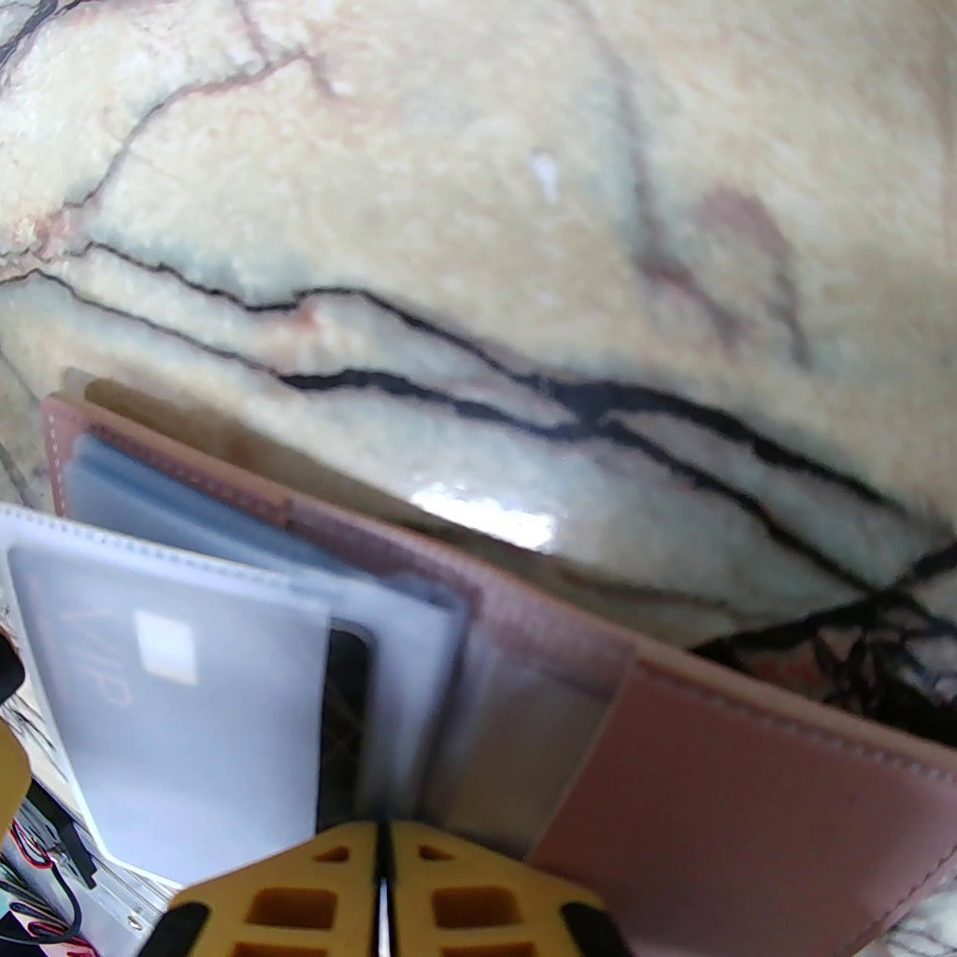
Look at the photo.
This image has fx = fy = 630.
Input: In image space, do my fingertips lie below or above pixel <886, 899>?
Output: In the picture, the fingertips are above pixel <886, 899>.
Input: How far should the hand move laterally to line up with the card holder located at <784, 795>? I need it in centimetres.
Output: 3.9 centimetres to the right, approximately.
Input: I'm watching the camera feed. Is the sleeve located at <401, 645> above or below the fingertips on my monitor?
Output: In the shot, the sleeve located at <401, 645> is above the fingertips.
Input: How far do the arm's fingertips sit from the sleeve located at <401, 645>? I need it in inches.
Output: About 1.5 inches.
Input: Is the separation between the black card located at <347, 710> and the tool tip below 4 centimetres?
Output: Yes
